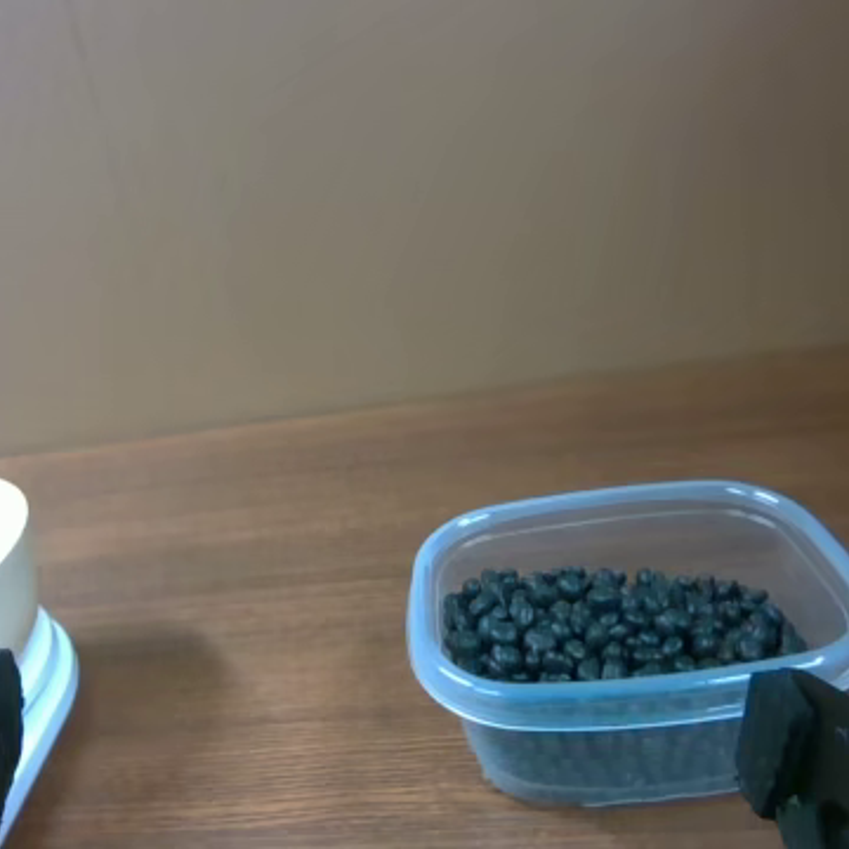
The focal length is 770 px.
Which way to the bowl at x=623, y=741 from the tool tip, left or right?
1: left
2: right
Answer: 2: right
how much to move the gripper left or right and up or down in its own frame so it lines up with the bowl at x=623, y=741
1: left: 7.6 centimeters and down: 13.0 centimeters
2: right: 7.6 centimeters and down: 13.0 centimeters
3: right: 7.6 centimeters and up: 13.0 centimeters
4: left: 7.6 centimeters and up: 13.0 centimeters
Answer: 2: right: 7.6 centimeters and down: 13.0 centimeters
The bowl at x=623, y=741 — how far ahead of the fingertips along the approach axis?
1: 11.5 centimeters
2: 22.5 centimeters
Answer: 1: 11.5 centimeters
